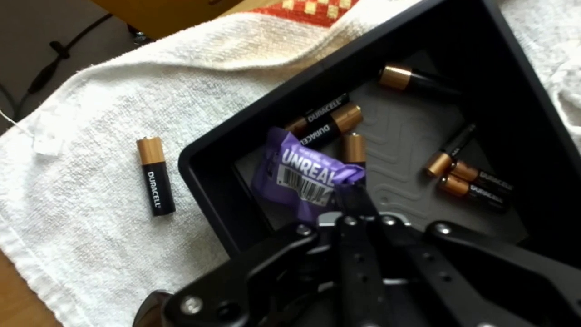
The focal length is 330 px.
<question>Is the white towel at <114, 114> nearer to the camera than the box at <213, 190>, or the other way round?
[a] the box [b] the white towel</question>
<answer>a</answer>
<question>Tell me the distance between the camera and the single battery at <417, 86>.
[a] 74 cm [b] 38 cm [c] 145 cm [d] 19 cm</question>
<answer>d</answer>
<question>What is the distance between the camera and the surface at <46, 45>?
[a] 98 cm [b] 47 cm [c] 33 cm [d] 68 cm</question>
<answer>a</answer>
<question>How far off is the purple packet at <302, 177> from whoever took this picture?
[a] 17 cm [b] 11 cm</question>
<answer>a</answer>
